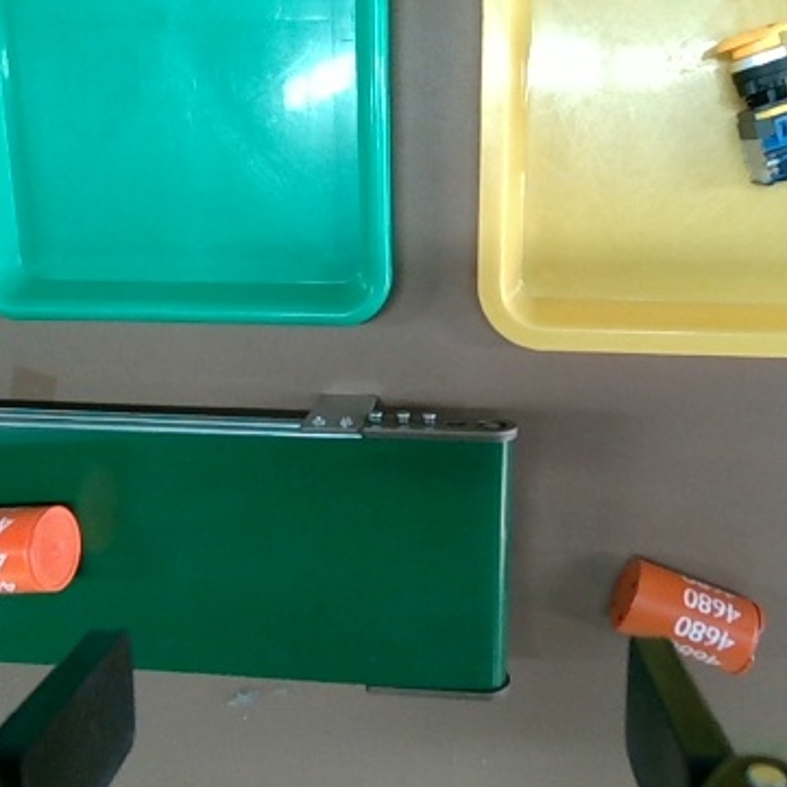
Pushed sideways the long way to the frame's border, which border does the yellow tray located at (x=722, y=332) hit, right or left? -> Left.
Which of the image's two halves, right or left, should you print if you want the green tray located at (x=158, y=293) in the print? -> Left.
